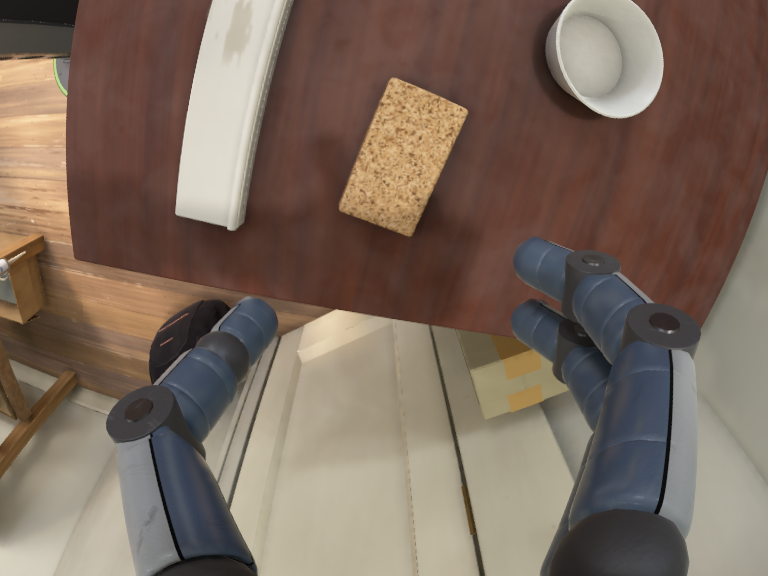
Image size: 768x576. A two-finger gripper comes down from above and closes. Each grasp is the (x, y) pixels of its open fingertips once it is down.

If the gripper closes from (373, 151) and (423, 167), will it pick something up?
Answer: No

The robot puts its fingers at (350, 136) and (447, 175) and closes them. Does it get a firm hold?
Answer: Yes

